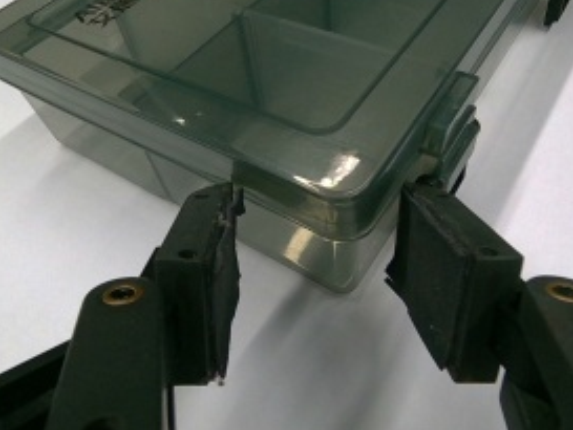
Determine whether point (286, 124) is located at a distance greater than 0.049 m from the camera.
yes

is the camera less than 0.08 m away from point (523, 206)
no

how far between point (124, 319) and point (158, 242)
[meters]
0.079 m

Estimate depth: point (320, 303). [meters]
0.124 m

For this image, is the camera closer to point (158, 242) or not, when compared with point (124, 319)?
no

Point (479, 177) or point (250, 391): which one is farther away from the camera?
point (479, 177)

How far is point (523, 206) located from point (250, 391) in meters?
0.094 m

